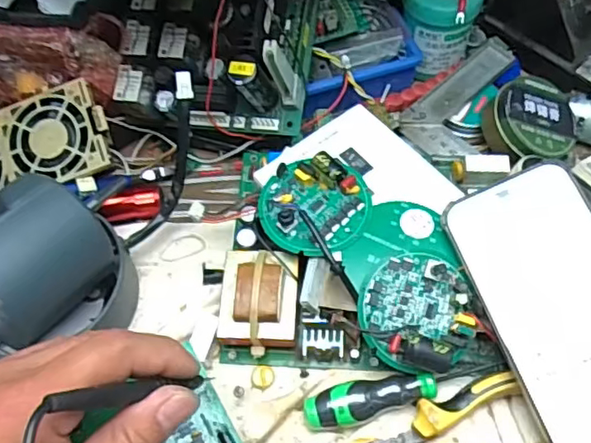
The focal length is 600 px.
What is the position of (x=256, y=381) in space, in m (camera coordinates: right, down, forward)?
(-0.024, 0.101, 0.376)

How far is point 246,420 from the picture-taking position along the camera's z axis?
35.8 cm

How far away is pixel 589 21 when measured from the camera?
19.19 inches

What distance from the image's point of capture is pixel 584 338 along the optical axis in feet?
1.068

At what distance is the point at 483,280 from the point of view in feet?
1.146

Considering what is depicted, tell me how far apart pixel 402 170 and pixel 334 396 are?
0.153 metres

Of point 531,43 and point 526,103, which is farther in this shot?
point 531,43

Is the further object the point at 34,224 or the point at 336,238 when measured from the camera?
the point at 336,238

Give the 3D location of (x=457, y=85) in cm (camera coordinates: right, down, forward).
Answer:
(12.9, -10.8, 47.3)

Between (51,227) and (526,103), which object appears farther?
(526,103)

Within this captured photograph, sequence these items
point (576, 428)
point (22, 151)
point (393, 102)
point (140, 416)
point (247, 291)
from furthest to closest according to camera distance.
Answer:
point (393, 102) → point (22, 151) → point (247, 291) → point (576, 428) → point (140, 416)

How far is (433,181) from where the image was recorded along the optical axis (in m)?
0.393

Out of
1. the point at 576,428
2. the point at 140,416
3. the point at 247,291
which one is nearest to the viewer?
the point at 140,416

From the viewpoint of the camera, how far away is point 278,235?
0.376m

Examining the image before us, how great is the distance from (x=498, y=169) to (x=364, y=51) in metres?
0.134

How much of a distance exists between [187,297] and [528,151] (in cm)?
26.4

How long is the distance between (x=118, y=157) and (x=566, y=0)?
0.373m

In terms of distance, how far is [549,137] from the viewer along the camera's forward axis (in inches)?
17.09

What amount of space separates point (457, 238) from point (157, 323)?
0.666ft

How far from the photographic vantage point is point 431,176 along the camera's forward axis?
0.395 meters

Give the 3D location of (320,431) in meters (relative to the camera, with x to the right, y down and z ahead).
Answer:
(0.015, 0.127, 0.358)

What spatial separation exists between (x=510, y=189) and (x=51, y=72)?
0.325 metres

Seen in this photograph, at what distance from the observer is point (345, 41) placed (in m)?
0.471
